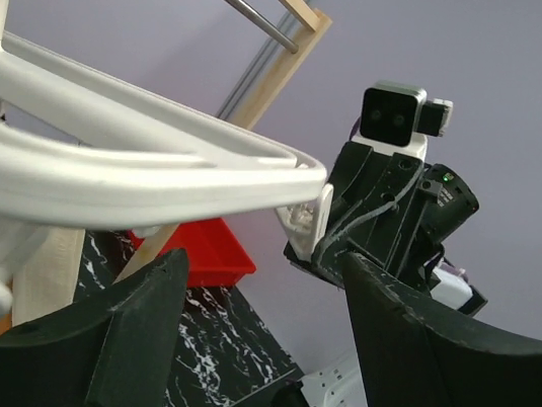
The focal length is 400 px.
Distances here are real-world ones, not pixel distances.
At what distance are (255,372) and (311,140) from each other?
1.891 feet

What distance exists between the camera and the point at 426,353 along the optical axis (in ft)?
0.239

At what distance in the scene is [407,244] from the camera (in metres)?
0.270

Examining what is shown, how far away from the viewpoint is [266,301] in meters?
1.055

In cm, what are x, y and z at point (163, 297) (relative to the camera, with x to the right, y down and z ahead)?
(-3.2, 2.8, 11.6)

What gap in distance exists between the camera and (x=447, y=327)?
0.077m

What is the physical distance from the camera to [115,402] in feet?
0.267

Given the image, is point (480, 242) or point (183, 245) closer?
point (480, 242)

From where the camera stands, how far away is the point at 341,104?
3.253 feet

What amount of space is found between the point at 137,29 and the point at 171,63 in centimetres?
12.9

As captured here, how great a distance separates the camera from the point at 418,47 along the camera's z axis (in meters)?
0.899

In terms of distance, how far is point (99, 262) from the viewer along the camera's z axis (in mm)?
800

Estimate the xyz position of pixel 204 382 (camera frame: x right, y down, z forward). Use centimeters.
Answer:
(-12.4, 33.3, 73.0)

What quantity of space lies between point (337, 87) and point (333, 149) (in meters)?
0.160

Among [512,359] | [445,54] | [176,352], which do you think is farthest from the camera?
[445,54]

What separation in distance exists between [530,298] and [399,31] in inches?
25.27

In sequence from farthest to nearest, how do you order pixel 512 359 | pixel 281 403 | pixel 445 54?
pixel 445 54
pixel 281 403
pixel 512 359

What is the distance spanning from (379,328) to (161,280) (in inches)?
2.41

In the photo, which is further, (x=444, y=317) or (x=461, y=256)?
(x=461, y=256)

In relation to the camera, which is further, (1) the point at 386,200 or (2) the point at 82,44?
(2) the point at 82,44

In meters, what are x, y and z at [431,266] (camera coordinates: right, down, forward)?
(0.154, 0.061, 0.379)

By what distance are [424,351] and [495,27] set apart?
0.951 meters

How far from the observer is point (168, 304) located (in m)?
0.121
